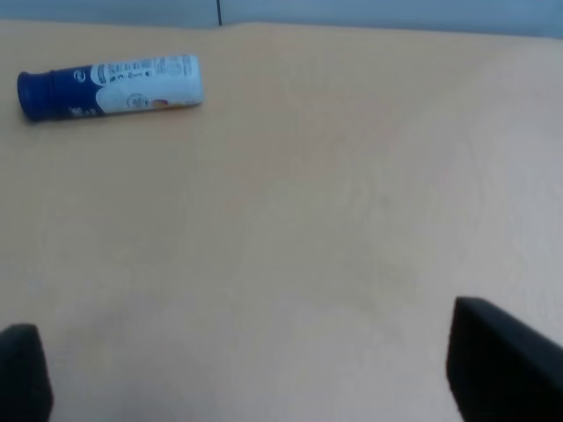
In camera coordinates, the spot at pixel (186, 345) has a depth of 16.2 inches.
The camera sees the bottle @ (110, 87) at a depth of 20.8 inches.
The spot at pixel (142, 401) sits 15.2 inches from the camera.
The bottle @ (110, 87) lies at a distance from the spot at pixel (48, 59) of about 5.6 inches.
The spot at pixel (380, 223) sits 18.9 inches from the camera.
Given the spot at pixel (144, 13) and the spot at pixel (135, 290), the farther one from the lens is the spot at pixel (144, 13).
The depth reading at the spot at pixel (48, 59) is 24.3 inches.
